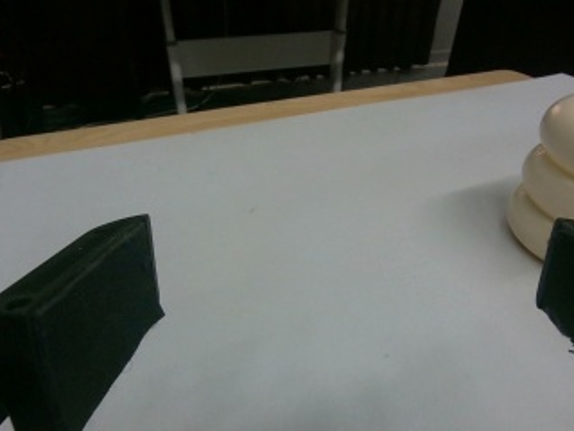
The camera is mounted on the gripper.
Along the viewing direction, how far away is the surface at 542,322?
A) 21.9 centimeters B) 72.6 centimeters C) 39.9 centimeters D) 132.1 centimeters
A
camera to the surface at 334,135 distance pls
A) 9.3 centimeters B) 19.6 centimeters C) 41.1 centimeters D) 4.5 centimeters
C
Work out whether the surface at 388,329 or the surface at 513,79 is the more distant one.
A) the surface at 388,329 B) the surface at 513,79
B
What's the depth to the surface at 6,18?
A) 74.8 centimeters B) 35.8 centimeters C) 156.2 centimeters D) 326.2 centimeters
C
Say the depth of the surface at 217,302.
A) 49.2 centimeters B) 23.3 centimeters
B
how far the surface at 217,302 from the surface at 6,18
A) 363.0 centimeters B) 96.4 centimeters C) 187.1 centimeters
C
Estimate the distance between the camera and the surface at 363,290.
A) 49.2 centimeters B) 24.0 centimeters
B
